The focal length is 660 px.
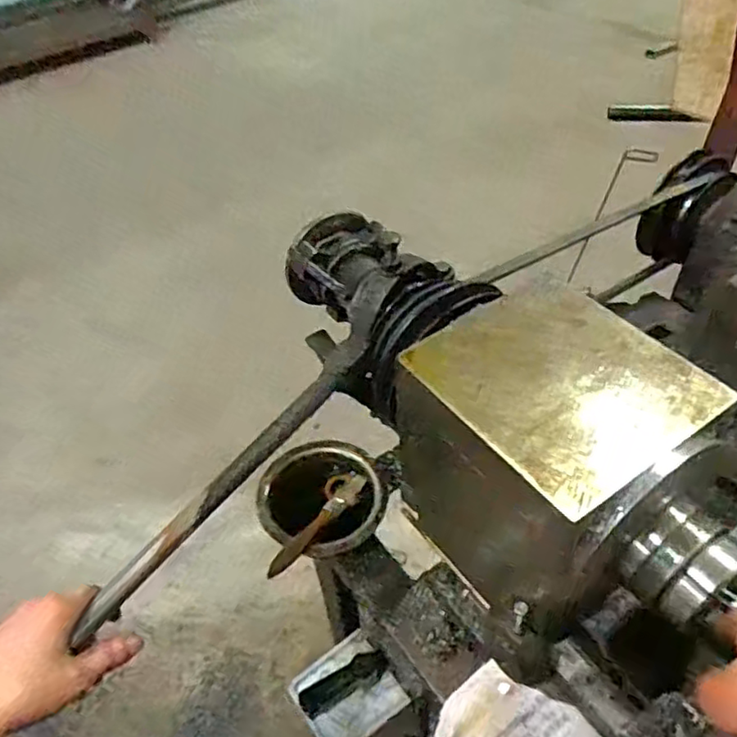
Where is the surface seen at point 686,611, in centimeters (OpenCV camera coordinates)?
(19.3, 14.7, 39.8)

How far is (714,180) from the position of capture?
0.693 metres

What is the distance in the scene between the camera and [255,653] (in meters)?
1.333

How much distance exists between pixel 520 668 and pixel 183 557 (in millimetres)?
1064

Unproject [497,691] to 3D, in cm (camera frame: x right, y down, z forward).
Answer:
(11.3, 28.4, 57.6)

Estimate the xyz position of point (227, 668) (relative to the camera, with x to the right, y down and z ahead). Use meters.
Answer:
(-0.285, 0.605, 1.323)

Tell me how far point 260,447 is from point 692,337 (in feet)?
1.394

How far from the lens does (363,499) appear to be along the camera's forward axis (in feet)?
2.265

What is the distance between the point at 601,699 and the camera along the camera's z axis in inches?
18.41

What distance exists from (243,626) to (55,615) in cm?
112.6

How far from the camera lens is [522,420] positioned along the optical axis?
43.6 centimetres

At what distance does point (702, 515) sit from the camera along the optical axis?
16.61 inches

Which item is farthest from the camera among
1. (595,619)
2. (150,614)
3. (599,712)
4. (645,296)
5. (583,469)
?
(150,614)

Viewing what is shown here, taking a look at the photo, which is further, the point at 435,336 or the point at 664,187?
the point at 664,187

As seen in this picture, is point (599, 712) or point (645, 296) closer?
point (599, 712)

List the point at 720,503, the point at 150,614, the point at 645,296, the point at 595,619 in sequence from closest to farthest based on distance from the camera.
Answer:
the point at 595,619
the point at 720,503
the point at 645,296
the point at 150,614

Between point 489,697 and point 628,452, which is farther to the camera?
point 489,697

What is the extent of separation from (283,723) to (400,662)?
0.749 meters

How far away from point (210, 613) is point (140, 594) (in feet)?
0.526

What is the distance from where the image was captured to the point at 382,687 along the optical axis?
65.2 centimetres

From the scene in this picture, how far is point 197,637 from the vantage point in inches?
56.37

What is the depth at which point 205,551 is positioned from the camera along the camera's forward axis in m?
1.442

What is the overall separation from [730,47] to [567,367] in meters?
0.606
